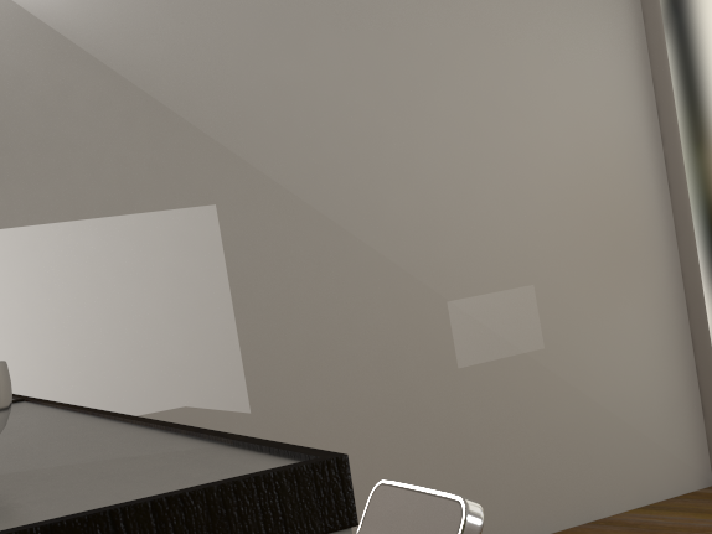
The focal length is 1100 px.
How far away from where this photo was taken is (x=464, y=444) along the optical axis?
15.7 ft

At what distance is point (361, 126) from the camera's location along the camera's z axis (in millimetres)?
4700

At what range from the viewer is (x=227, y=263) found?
4409mm

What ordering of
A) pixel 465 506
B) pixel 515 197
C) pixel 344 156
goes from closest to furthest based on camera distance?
pixel 465 506
pixel 344 156
pixel 515 197

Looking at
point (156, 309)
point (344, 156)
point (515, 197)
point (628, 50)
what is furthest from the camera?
point (628, 50)

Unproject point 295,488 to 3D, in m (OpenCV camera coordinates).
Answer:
(-0.04, 0.16, 0.79)

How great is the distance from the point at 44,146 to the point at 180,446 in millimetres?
3317

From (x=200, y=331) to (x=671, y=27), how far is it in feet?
8.78

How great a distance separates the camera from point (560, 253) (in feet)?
16.7

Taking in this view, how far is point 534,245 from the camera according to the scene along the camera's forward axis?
502 cm

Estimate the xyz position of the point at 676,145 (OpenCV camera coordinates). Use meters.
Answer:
(1.56, -0.59, 5.30)

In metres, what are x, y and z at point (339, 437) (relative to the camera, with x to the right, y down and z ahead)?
(-0.07, 0.71, 4.55)

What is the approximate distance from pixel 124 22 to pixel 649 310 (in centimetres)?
276

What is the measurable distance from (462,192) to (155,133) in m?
1.38

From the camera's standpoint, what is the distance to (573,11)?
17.1ft

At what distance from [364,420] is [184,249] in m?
1.03

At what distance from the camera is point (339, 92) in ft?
15.3

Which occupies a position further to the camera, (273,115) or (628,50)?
(628,50)

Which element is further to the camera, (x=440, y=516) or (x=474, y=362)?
(x=474, y=362)

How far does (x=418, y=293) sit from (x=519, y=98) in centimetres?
106

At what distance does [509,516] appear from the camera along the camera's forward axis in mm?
4859

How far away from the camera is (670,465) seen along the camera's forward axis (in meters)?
5.26
